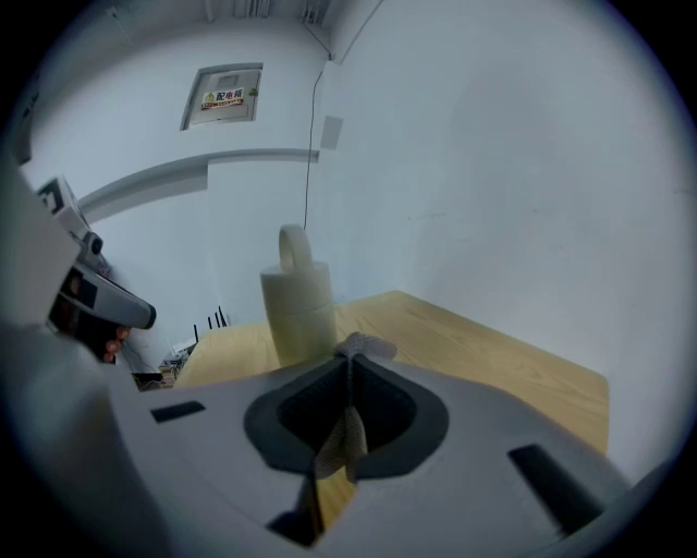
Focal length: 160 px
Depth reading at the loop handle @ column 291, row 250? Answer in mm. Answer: 109 millimeters
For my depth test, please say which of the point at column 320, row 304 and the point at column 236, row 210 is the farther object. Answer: the point at column 236, row 210
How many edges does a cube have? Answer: A cube has twelve edges.
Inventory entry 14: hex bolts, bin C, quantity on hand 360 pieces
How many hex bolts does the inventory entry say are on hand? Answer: The entry lists 360 pieces on hand.
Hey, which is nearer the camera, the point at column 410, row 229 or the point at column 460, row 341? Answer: the point at column 460, row 341
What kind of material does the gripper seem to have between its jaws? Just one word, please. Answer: Fabric
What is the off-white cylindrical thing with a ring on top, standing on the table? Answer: It looks like a bottle or container with a loop handle on its lid.
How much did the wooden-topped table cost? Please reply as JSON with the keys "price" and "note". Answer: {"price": null, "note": "The photo doesn't show what the table cost, so I can't tell."}
